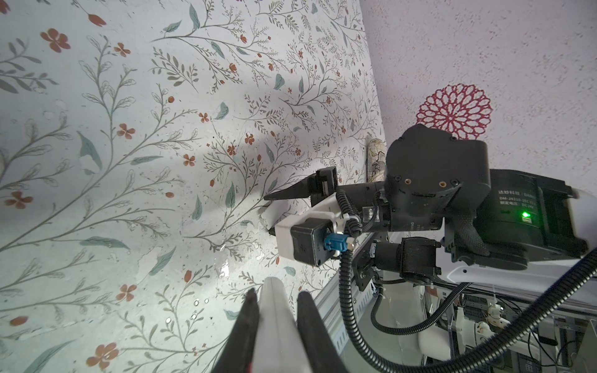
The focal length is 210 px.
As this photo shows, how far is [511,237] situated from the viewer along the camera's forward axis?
178mm

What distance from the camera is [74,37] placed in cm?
18.1

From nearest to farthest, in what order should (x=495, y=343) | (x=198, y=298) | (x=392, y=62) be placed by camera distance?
(x=495, y=343) → (x=198, y=298) → (x=392, y=62)

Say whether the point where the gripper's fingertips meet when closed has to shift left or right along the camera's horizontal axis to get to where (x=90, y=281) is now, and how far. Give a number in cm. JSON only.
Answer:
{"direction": "left", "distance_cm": 15.8}

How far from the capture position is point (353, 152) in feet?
1.69

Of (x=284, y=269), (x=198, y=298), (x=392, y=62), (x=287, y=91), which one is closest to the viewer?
(x=198, y=298)

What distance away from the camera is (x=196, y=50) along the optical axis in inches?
10.13

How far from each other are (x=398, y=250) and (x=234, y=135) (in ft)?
1.42

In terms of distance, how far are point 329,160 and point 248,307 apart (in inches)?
15.43

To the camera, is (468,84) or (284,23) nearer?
(284,23)

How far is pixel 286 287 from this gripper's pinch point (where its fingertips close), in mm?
252

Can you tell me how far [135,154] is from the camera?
0.20 metres

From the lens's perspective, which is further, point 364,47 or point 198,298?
point 364,47

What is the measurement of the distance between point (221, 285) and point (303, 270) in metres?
0.15

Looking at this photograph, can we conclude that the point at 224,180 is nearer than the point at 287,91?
Yes

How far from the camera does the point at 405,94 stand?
65.6cm

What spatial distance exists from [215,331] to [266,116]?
27.9cm

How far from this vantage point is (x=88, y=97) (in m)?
0.18

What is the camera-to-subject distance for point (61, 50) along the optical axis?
175 millimetres

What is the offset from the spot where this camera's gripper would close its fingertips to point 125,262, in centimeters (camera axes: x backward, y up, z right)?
(-9.8, -1.6, -14.1)

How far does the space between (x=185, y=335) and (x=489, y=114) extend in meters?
0.79

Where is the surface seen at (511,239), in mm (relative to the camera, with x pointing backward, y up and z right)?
(-179, -44, 197)

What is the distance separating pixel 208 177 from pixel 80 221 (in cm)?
11.8

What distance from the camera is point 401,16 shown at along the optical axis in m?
0.61

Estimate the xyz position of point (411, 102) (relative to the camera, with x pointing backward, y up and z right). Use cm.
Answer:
(-65.1, 24.0, 40.8)

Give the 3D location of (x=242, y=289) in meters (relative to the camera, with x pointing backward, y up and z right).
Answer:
(-0.272, -0.129, -0.050)

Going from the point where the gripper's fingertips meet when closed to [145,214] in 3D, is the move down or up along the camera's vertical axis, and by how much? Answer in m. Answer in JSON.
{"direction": "up", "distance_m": 0.024}
